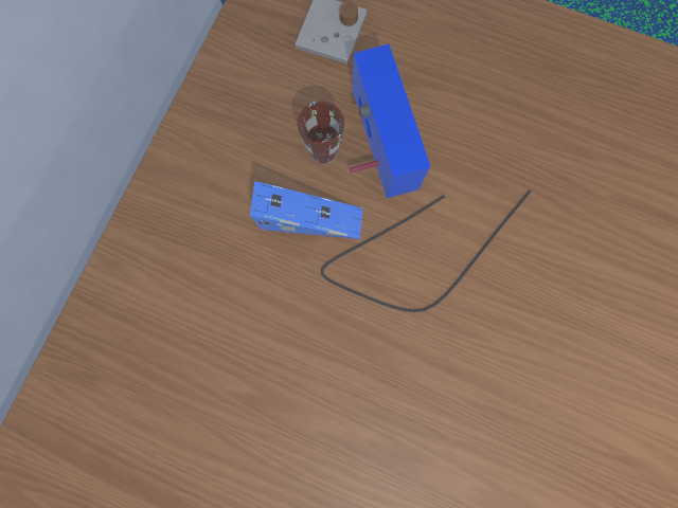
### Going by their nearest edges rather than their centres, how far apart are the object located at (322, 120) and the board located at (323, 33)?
0.121 m

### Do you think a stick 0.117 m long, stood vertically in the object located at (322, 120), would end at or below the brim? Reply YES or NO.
NO

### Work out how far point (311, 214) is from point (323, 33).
0.297 m

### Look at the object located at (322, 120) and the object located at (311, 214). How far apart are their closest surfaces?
0.057 m

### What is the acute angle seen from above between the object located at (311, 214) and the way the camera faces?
80°

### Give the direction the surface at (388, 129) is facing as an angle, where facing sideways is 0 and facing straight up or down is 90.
90°

